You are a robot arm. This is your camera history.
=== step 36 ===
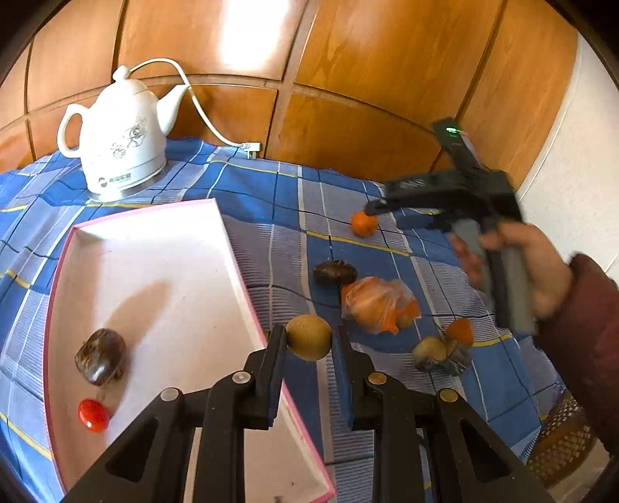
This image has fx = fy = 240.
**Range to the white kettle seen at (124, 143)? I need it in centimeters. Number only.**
21

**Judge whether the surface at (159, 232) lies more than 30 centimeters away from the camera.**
No.

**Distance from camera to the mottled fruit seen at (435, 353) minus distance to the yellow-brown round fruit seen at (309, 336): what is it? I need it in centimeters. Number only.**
9

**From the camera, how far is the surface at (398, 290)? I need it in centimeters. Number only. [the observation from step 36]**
20

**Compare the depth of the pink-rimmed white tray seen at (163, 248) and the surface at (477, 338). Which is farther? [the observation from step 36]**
surface at (477, 338)

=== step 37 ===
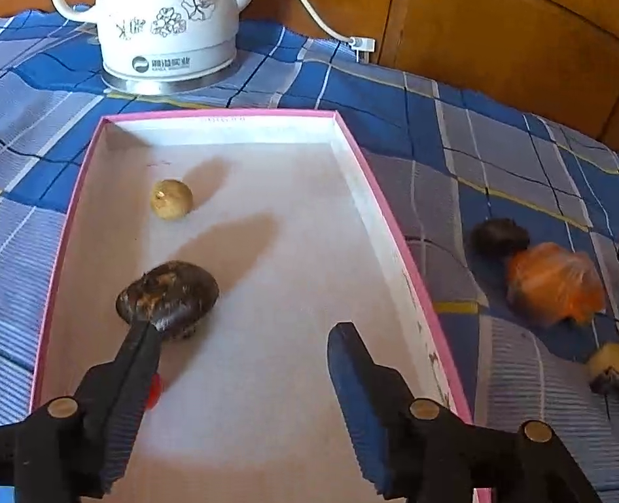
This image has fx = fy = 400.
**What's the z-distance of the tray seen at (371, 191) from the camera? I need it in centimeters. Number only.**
26

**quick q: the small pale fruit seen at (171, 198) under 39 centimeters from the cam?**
Yes.

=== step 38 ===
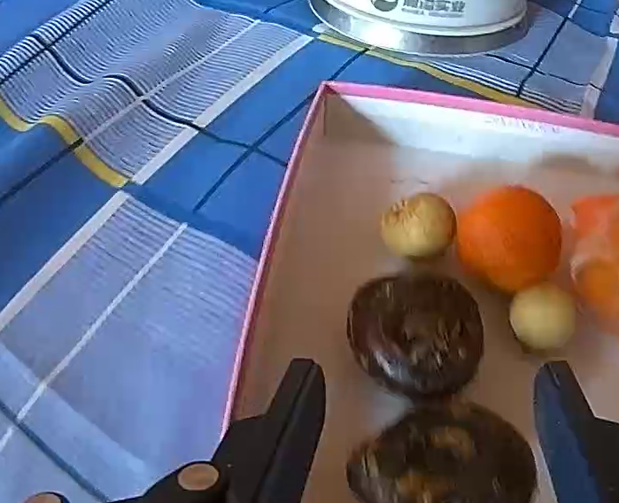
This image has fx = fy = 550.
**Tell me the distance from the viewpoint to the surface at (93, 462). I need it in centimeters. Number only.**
16

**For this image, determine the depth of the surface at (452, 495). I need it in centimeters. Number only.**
12

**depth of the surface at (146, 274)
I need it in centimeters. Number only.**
21

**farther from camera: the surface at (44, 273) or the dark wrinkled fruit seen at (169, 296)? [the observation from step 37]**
surface at (44, 273)

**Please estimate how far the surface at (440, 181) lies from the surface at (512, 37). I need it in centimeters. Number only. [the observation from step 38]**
16

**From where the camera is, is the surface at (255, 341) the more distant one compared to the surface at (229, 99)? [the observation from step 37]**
No.

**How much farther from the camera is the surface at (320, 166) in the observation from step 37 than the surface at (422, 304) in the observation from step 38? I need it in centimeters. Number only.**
13

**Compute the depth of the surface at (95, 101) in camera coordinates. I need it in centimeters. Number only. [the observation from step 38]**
26

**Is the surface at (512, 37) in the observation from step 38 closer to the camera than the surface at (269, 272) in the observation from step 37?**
No.

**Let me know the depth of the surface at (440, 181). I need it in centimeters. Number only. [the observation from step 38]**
23

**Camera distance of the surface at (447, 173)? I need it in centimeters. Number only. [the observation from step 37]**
34

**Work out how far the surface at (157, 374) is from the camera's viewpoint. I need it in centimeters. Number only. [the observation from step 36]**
14

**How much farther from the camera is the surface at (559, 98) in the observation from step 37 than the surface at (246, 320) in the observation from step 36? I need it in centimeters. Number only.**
30

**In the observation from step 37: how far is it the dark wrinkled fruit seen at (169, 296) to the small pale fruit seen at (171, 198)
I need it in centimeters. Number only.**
8

